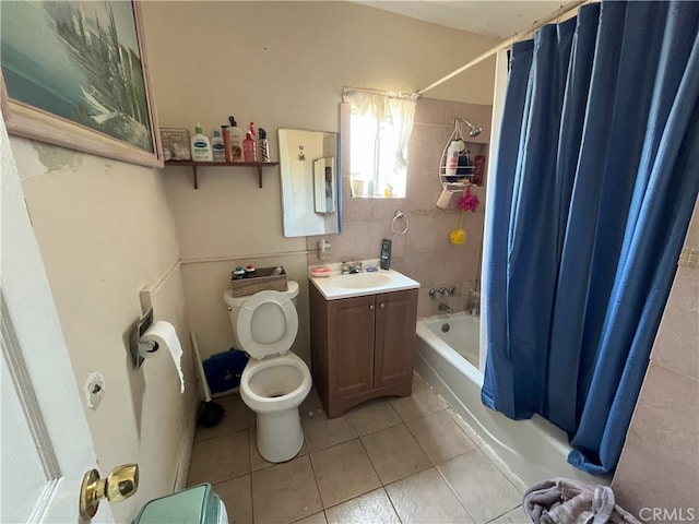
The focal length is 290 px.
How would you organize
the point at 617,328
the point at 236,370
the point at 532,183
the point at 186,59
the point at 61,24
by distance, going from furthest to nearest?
the point at 236,370, the point at 186,59, the point at 532,183, the point at 617,328, the point at 61,24

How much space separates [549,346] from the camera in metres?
1.26

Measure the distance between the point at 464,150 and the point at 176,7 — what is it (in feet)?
5.73

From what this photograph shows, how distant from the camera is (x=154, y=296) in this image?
1149 mm

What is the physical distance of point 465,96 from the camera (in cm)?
208

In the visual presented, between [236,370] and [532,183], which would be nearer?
[532,183]

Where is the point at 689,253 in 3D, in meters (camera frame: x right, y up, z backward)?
(0.89, 0.02, -0.76)

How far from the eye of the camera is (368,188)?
2.03 m

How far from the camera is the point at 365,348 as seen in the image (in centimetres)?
176

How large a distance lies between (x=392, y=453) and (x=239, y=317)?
111 centimetres

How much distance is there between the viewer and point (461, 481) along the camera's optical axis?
4.62 ft

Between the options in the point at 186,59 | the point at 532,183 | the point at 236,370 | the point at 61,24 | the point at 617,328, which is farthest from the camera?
the point at 236,370

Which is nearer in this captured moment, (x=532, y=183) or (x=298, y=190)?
(x=532, y=183)

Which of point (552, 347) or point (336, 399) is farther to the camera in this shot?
point (336, 399)

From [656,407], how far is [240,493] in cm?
164

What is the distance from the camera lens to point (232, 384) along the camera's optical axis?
198 cm

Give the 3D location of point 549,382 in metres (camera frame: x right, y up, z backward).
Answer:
(0.88, -0.53, -1.27)

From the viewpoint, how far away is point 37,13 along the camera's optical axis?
57 cm

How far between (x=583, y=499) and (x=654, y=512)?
6.6 inches

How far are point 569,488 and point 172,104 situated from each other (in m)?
2.41

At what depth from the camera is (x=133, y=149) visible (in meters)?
1.03

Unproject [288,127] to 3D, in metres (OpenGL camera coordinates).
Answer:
(-0.37, 0.82, -1.76)

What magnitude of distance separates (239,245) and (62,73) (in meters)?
1.22
